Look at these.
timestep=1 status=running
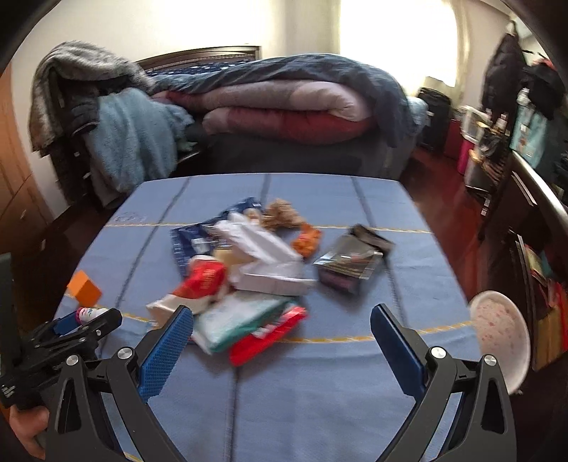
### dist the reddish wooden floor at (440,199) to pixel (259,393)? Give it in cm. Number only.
170.2

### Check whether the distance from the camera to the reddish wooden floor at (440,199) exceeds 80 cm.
yes

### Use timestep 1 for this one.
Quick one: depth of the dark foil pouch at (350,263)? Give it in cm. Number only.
21.4

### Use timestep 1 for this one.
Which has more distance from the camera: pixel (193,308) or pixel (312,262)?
pixel (312,262)

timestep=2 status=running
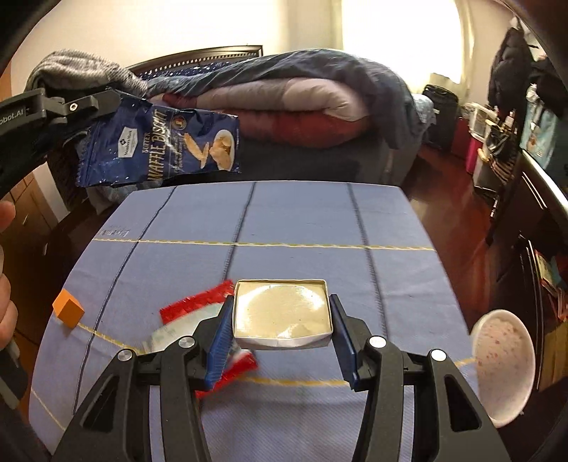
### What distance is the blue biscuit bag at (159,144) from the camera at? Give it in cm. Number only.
11.9

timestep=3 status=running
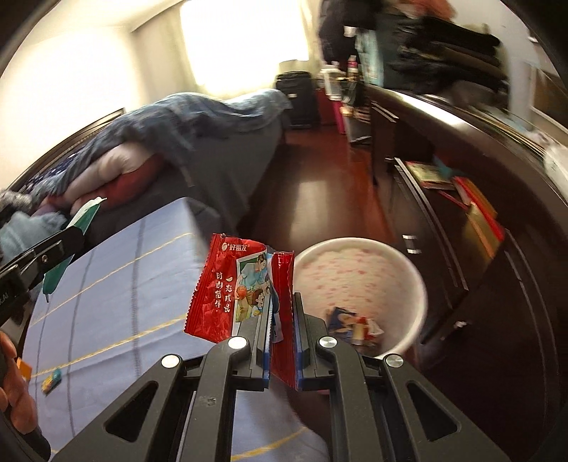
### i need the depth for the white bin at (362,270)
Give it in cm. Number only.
39.6

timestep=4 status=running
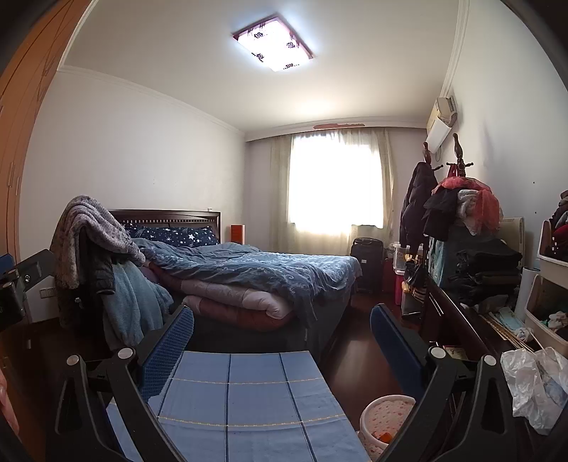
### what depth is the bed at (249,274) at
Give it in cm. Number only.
88.6

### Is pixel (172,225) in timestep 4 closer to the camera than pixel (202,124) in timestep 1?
no

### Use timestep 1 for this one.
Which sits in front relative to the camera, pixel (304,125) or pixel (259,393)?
pixel (259,393)

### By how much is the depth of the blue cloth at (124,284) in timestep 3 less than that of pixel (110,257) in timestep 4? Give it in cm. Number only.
42.9

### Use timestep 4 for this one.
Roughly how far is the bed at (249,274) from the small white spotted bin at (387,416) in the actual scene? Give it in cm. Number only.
77.3

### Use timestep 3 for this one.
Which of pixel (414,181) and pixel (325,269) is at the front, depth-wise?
pixel (325,269)

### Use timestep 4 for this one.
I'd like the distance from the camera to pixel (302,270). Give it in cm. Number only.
93.0

